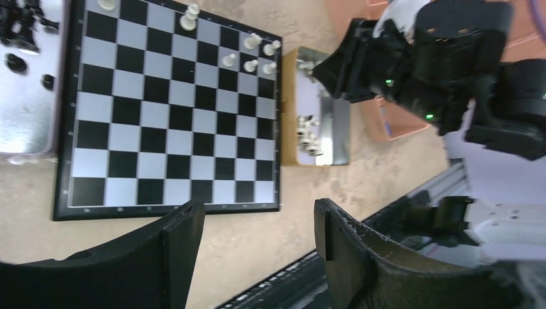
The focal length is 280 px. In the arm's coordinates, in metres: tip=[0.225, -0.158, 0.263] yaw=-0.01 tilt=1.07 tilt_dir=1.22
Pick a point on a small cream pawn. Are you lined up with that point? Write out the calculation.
Small cream pawn: at (251, 64)
Where the gripper would land if lowered vertically: (172, 198)
Gap right in the image ≈ 0.098 m
Gap up in the image ≈ 0.197 m
Image right, in the arm's axes = (cos(yaw), sin(yaw)) = (cos(-0.01), sin(-0.01)) = (1.000, -0.010)
Image up, in the arm's axes = (-sin(yaw), cos(yaw)) = (0.010, 1.000)
Move = gap right × image right + gap up × image up = 0.098 × (1.000, -0.010) + 0.197 × (0.010, 1.000) = (0.100, 0.196) m
Goal = tip + move = (0.225, -0.158) + (0.100, 0.196) = (0.325, 0.038) m
Length of the move = √(0.100² + 0.196²) = 0.220 m
Lined up (within 0.02 m)? 0.220 ≥ 0.02, so no
